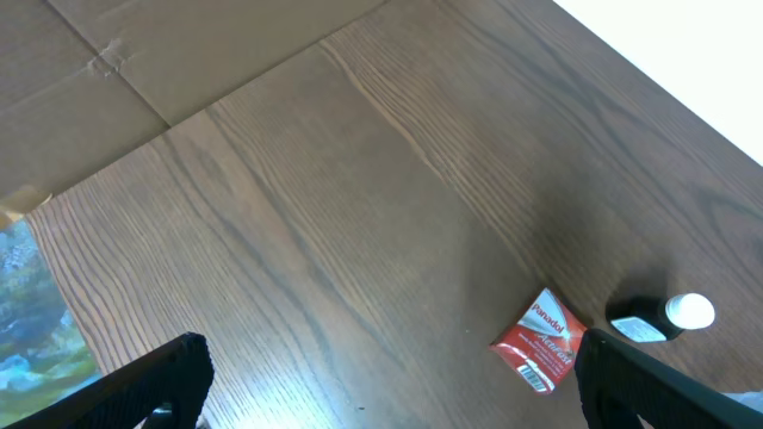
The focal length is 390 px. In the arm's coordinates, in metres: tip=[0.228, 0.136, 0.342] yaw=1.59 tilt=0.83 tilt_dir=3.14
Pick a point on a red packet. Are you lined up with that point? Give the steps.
Red packet: pixel (539, 346)
Spot straight below the gripper: (373, 363)
Error right in the picture ≈ 0.170 m
Error up in the picture ≈ 0.017 m
Picture right, in the arm's axes = (cos(yaw), sin(yaw)) = (cos(1.59), sin(1.59)) = (-0.019, 1.000)
Picture up, in the arm's axes = (-sin(yaw), cos(yaw)) = (-1.000, -0.019)
Move = error right × picture right + error up × picture up = 0.170 × (-0.019, 1.000) + 0.017 × (-1.000, -0.019) = (-0.020, 0.170) m
Goal = tip + move = (0.228, 0.136) + (-0.020, 0.170) = (0.208, 0.306) m
Length of the move = √((-0.020)² + 0.170²) = 0.171 m
Lined up (within 0.02 m)? 0.171 ≥ 0.02, so no
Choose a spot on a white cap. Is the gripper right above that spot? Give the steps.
White cap: pixel (689, 310)
Spot straight below the gripper: (373, 363)
Error right in the picture ≈ 0.278 m
Error up in the picture ≈ 0.044 m
Picture right, in the arm's axes = (cos(yaw), sin(yaw)) = (cos(1.59), sin(1.59)) = (-0.019, 1.000)
Picture up, in the arm's axes = (-sin(yaw), cos(yaw)) = (-1.000, -0.019)
Move = error right × picture right + error up × picture up = 0.278 × (-0.019, 1.000) + 0.044 × (-1.000, -0.019) = (-0.049, 0.277) m
Goal = tip + move = (0.228, 0.136) + (-0.049, 0.277) = (0.179, 0.413) m
Length of the move = √((-0.049)² + 0.277²) = 0.281 m
Lined up (within 0.02 m)? 0.281 ≥ 0.02, so no
